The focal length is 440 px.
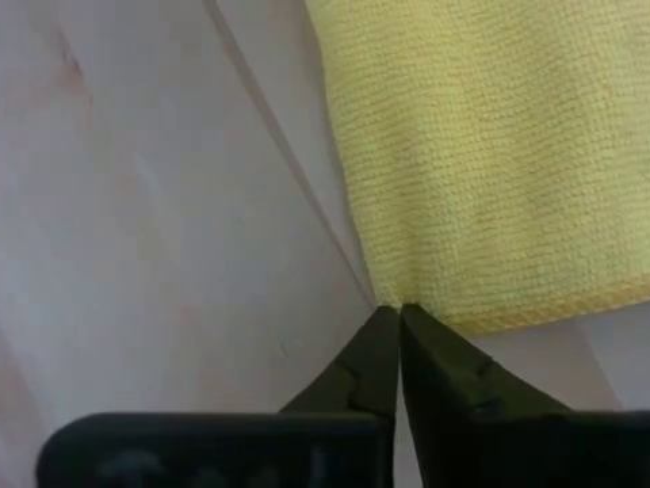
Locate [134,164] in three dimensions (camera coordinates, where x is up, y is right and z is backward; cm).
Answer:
(2.1, -5.1, -12.3)

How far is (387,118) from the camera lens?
4.21 inches

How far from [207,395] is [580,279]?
0.096 metres

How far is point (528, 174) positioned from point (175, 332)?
9.7cm

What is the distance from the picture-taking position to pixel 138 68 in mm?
125

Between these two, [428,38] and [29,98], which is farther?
[29,98]

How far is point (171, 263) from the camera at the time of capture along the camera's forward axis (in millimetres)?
119

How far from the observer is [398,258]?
107mm

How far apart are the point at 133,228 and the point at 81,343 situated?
3.3 centimetres

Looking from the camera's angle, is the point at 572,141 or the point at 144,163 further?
the point at 144,163

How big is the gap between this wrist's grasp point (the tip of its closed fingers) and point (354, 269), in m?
0.017

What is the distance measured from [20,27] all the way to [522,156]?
5.62 inches

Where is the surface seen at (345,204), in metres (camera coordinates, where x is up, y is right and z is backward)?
(0.010, 0.006, -0.114)

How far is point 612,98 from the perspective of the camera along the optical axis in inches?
3.82

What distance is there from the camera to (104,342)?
0.120 metres

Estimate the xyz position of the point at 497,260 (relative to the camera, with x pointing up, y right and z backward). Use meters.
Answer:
(-0.004, 0.041, -0.101)

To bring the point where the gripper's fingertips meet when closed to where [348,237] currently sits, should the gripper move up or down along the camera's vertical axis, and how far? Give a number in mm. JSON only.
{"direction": "up", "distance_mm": 21}

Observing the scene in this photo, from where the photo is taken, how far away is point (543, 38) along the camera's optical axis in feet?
0.331

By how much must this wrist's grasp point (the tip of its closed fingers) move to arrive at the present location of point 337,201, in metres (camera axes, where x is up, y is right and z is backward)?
(0.030, -0.015, -0.006)

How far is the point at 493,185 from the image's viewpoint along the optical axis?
10.3 cm

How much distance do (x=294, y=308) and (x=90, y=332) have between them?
2.19 inches

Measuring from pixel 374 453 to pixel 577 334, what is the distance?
0.292 ft

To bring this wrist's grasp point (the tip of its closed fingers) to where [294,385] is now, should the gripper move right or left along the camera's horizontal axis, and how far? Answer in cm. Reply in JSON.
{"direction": "left", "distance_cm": 2.6}

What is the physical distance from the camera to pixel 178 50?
0.407 ft
